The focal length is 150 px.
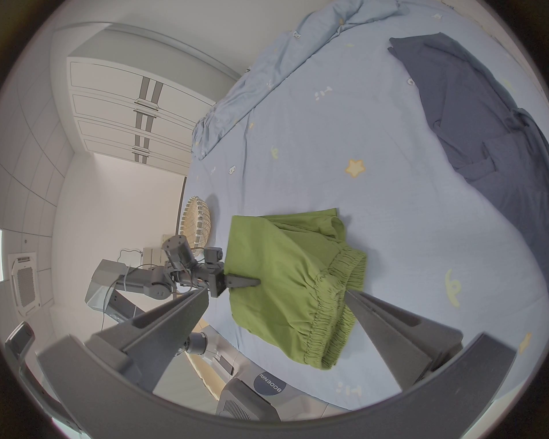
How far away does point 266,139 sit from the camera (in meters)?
0.426

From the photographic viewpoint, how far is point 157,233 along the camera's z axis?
2.734m

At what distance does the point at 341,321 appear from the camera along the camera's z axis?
18.3cm

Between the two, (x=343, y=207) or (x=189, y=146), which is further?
(x=189, y=146)

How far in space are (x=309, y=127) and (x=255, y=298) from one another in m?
0.390

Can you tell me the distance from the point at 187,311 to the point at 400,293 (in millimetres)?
240

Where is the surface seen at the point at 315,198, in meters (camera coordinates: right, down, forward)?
(0.077, -0.040, 0.278)

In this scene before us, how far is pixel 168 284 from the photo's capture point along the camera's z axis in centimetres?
30.9

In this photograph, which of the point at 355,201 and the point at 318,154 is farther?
the point at 318,154

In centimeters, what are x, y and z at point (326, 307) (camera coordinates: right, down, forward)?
(7.1, 11.9, 17.9)

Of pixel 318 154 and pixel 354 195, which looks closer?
pixel 354 195

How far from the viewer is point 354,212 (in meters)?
0.222

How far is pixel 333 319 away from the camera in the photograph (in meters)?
0.174

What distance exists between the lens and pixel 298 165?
320 millimetres

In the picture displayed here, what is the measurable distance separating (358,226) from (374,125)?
184 millimetres

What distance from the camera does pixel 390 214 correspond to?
0.181 m

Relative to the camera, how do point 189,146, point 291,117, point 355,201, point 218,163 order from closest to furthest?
point 355,201 → point 291,117 → point 218,163 → point 189,146

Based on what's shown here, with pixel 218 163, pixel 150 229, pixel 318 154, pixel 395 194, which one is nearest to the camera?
pixel 395 194

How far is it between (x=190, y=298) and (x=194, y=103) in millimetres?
1503

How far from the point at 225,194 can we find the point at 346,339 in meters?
0.552

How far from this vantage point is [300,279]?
0.212 m

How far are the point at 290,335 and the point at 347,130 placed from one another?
387 mm

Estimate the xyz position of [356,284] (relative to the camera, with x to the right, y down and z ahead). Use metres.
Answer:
(0.117, 0.092, 0.185)
